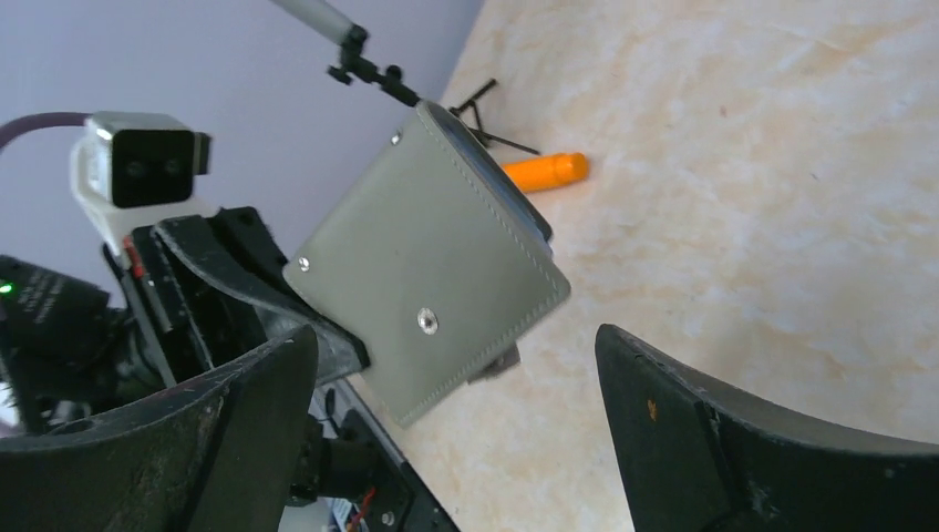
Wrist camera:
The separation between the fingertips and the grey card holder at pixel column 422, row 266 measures 0.03 meters.
